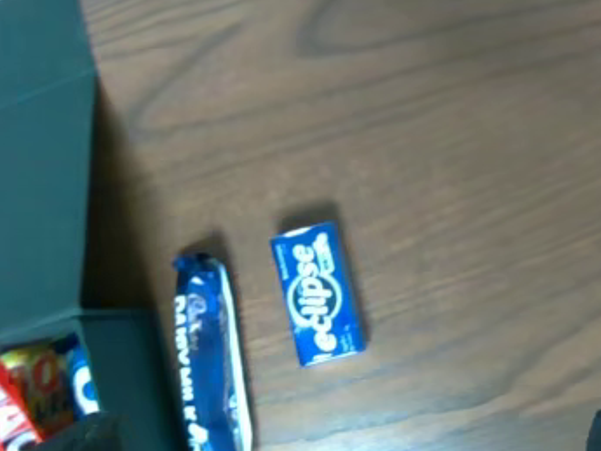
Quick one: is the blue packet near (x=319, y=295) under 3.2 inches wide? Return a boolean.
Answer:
true
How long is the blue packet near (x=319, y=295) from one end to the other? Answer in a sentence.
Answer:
I make the blue packet near (x=319, y=295) about 3.0 inches.
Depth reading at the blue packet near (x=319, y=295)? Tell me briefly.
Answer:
Depth: 12.8 inches.
